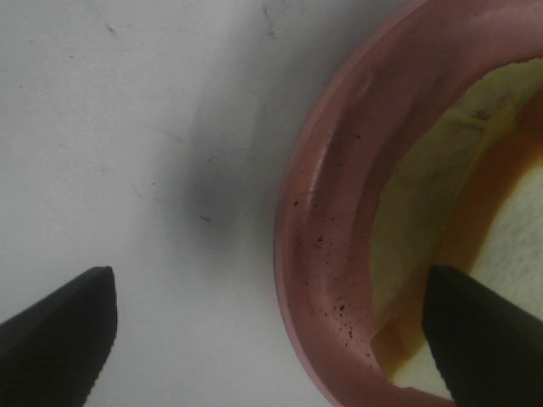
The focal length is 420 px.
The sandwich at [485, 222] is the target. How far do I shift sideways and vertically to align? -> right 2.8 inches; up 0.4 inches
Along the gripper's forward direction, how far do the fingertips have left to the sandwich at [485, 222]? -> roughly 1.0 inches
